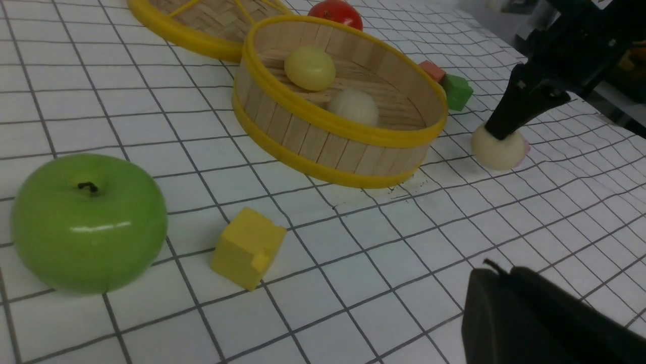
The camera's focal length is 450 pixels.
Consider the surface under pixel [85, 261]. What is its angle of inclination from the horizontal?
74°

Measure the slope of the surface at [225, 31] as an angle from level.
10°

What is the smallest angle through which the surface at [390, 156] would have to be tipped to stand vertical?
0°

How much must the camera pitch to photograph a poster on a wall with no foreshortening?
38°

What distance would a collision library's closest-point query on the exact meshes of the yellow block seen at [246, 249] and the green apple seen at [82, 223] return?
36 mm

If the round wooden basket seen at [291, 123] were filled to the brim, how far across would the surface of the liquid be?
207 mm

